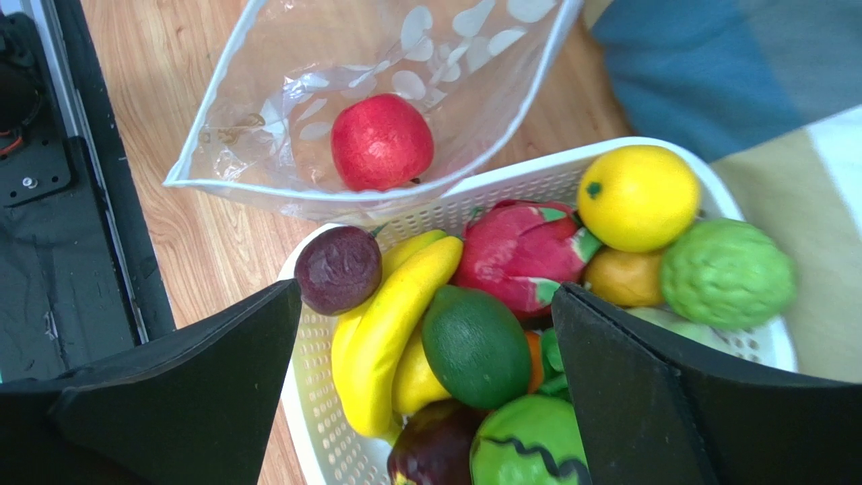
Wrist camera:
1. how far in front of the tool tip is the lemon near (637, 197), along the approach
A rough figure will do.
about 126 mm
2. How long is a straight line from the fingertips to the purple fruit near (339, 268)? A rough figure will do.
about 149 mm
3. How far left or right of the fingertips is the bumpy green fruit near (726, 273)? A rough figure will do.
188 mm right
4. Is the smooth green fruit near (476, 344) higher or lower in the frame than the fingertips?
lower
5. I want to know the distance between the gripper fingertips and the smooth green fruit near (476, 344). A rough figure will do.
about 134 mm
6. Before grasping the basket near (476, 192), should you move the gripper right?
yes
